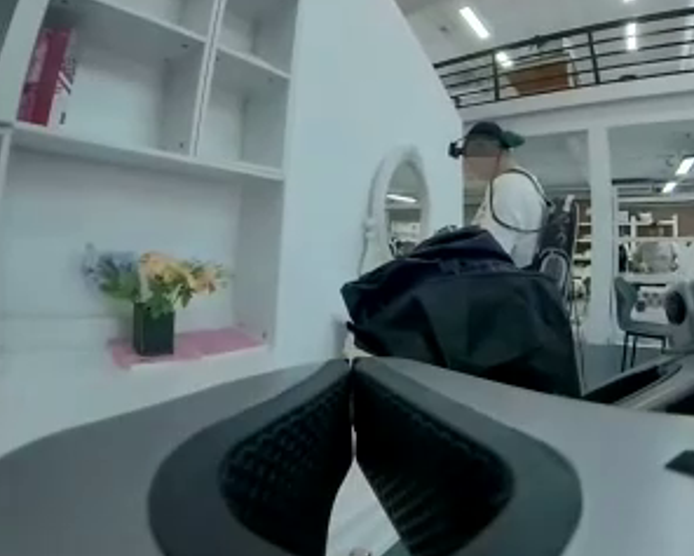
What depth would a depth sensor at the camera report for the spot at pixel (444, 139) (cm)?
231.3
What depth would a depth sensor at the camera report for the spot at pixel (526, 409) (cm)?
8.0
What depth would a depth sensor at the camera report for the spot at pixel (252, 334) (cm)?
113.0
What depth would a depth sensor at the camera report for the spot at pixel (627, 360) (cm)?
285.5
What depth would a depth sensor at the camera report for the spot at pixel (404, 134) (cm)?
190.0
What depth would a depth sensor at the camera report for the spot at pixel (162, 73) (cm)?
86.6
